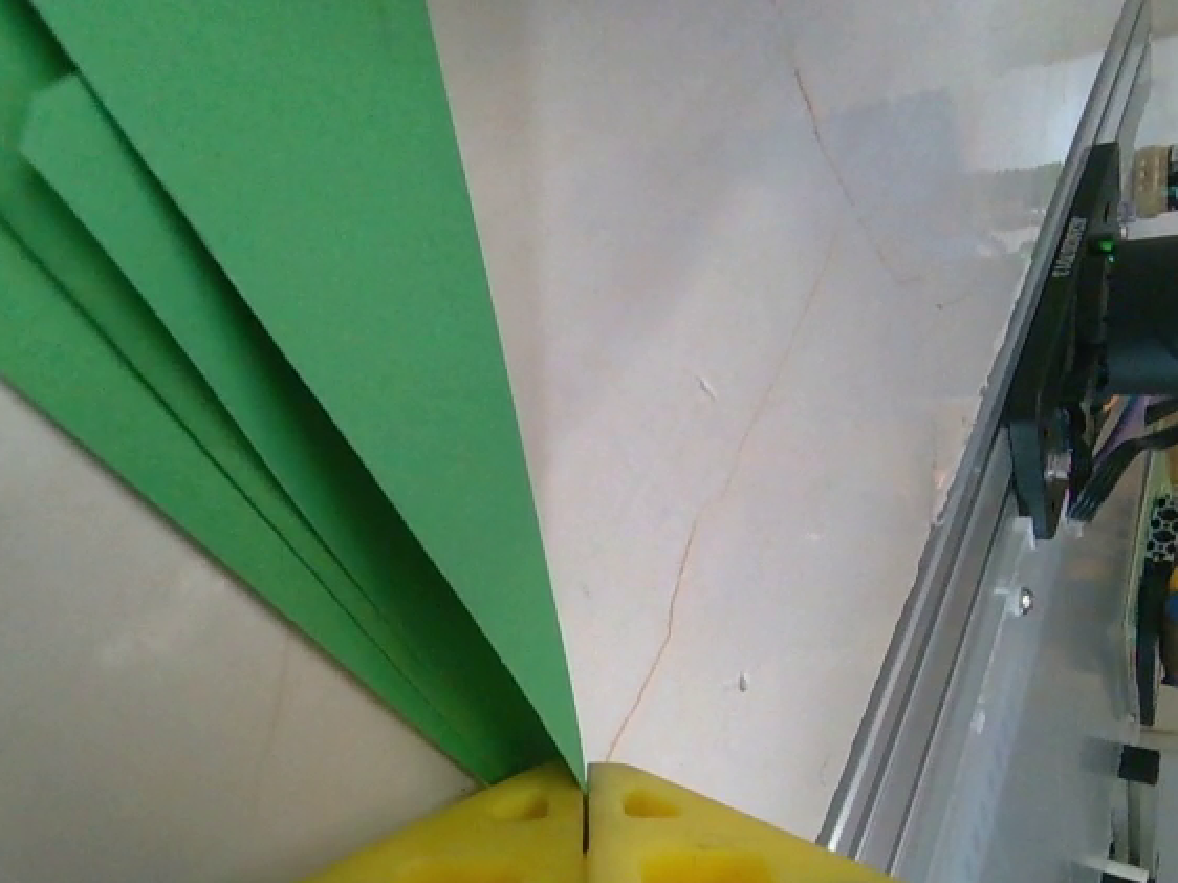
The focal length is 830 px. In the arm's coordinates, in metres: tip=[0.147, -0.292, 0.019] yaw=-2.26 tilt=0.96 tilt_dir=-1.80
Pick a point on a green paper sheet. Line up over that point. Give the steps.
Green paper sheet: pixel (74, 145)
Where the gripper would land: (537, 791)
Offset right in the picture ≈ -0.047 m
Offset up in the picture ≈ 0.062 m
Picture right, in the arm's axes = (cos(yaw), sin(yaw)) = (cos(-2.26), sin(-2.26)) = (-0.636, -0.772)
Picture up, in the arm's axes = (-sin(yaw), cos(yaw)) = (0.772, -0.636)
Move = offset right × picture right + offset up × picture up = -0.047 × (-0.636, -0.772) + 0.062 × (0.772, -0.636) = (0.078, -0.003) m
New position = tip + move = (0.147, -0.292) + (0.078, -0.003) = (0.225, -0.295) m
Distance to move = √(0.078² + (-0.003)²) = 0.078 m
Lined up before moving (within 0.02 m)? 0.078 ≥ 0.02, so no
